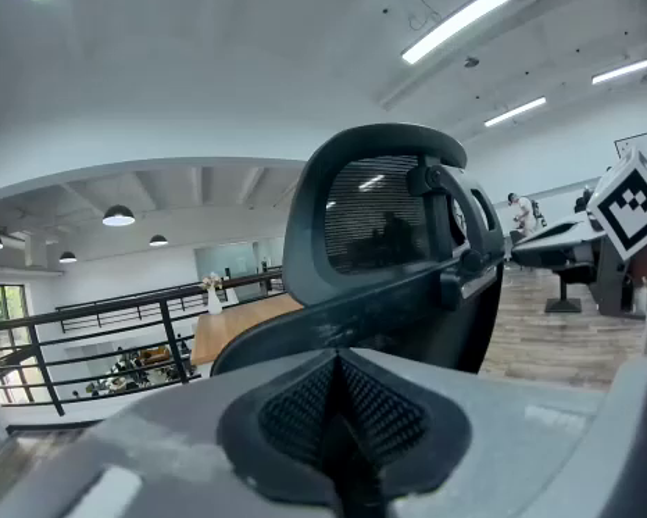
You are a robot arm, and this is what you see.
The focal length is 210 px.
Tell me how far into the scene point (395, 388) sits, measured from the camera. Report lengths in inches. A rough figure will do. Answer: Approximately 3in
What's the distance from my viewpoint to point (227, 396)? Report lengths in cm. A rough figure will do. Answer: Approximately 7cm
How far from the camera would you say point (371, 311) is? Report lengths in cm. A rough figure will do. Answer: Approximately 19cm
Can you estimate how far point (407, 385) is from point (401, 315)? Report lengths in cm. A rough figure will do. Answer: Approximately 14cm
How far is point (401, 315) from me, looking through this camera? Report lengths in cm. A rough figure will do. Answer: Approximately 20cm
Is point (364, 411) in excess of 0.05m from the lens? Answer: Yes
